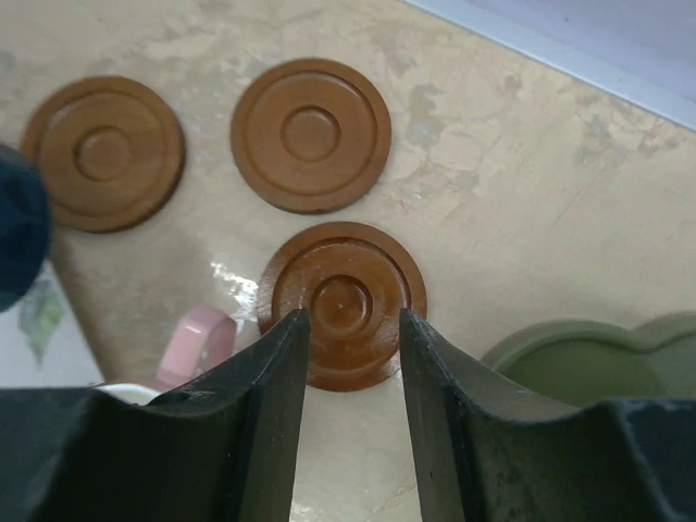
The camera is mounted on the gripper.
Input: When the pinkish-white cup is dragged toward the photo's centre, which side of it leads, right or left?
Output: right
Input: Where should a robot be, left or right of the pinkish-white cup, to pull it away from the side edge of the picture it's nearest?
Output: right
